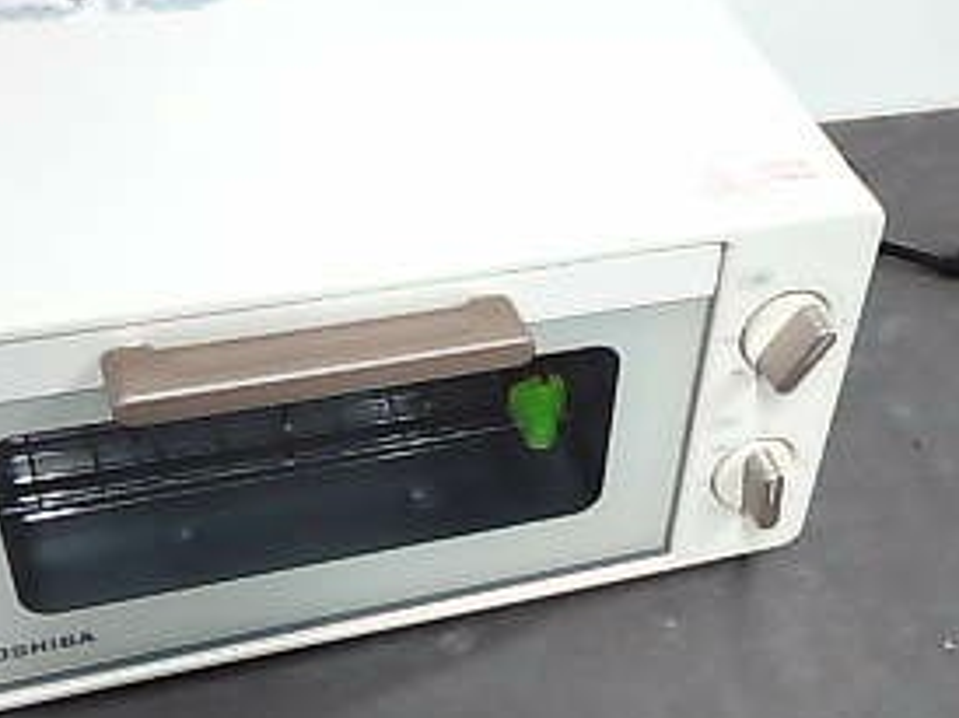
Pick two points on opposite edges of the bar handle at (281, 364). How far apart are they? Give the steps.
Physical span ≈ 13.4 cm
Endpoints: (105, 390), (531, 329)
Apparent span = sqrt((531 - 105)^2 + (390 - 329)^2) = 430 px
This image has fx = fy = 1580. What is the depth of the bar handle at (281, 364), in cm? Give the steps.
Depth = focal length * physical span / apparent span = 1580 * 13.4 / 430 = 49.2 cm
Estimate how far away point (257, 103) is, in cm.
57.4
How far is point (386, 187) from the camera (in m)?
0.545
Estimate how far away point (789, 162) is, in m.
0.580
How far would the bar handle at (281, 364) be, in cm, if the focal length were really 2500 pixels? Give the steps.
Depth = focal length * physical span / apparent span = 2500 * 13.4 / 430 = 77.9 cm
